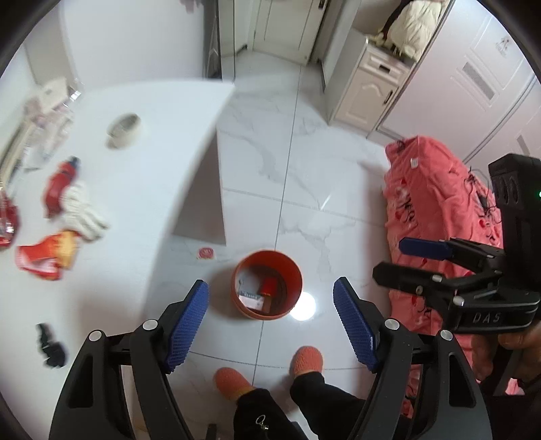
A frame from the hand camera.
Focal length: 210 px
Distance, the spot at (334, 94) to the spot at (95, 214)? (Unit: centimeters) Roughly is fine. Digits only.
Answer:
167
Find the orange bin. Give the pixel, then the depth in centimeters. If it isn't there, say none.
Answer:
(266, 285), 82 cm
The spot at (326, 138) further away than the spot at (252, 250)? Write 1 for yes and 0 for no.
Answer:
1
